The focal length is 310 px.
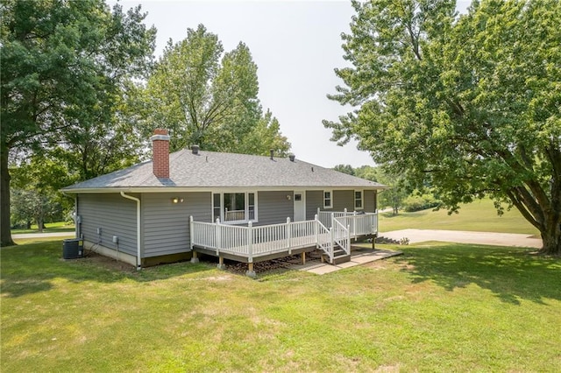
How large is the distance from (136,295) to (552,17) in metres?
15.0

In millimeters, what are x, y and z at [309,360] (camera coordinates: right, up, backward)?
(426, -2522, -4434)

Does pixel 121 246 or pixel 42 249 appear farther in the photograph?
pixel 42 249

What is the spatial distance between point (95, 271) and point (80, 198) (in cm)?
681

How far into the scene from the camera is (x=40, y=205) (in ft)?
110

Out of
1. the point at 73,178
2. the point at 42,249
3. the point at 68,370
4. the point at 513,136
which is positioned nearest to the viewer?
the point at 68,370

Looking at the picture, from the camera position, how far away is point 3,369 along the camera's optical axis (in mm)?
4324

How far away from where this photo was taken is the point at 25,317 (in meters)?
6.14

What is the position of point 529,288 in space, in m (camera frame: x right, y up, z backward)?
(6.54, -2.69, -8.05)

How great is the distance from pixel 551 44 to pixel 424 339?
10.8 meters

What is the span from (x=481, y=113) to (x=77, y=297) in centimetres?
1237

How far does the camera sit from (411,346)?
4.83 metres

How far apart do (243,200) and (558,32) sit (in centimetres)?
1217

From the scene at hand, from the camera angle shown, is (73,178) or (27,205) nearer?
(73,178)

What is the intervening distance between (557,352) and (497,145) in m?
6.43

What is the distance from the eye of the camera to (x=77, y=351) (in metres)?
4.79

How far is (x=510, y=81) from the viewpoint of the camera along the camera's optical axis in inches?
381

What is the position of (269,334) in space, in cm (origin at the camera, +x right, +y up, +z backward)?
(-19, -255, -527)

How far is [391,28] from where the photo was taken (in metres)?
12.5

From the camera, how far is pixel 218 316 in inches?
238

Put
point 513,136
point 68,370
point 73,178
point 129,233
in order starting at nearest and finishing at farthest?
point 68,370 < point 513,136 < point 129,233 < point 73,178

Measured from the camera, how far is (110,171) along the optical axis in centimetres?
2217

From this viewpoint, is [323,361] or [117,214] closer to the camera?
[323,361]
